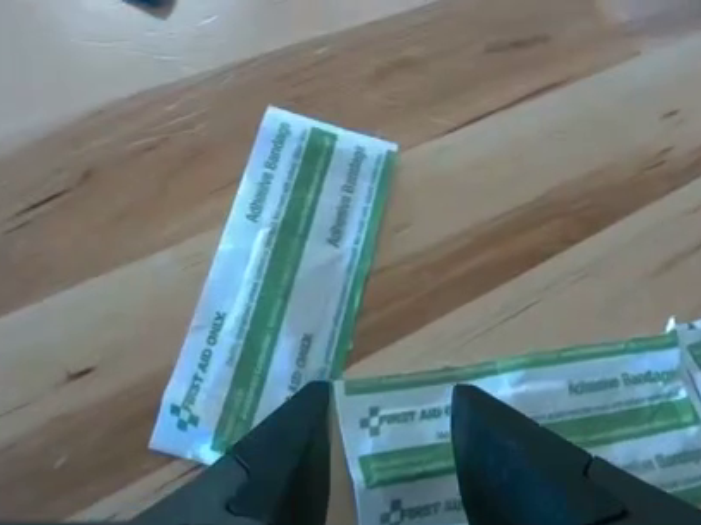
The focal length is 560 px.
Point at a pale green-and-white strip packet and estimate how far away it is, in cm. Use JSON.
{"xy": [271, 329], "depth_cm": 12.7}
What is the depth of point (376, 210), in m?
0.142
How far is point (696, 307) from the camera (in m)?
0.148
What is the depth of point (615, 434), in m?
0.131
